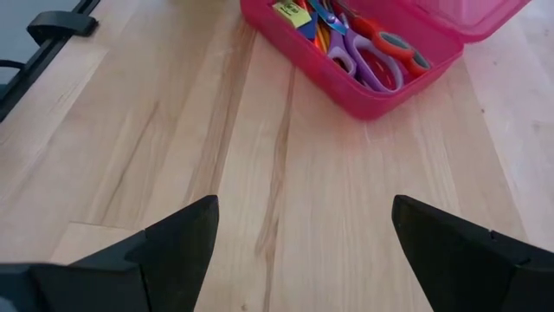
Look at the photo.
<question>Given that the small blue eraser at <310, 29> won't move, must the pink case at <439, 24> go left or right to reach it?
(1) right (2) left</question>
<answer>2</answer>
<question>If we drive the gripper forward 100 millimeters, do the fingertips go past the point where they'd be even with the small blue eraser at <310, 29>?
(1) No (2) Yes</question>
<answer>1</answer>
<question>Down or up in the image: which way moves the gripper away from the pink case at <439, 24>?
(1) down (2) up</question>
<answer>1</answer>
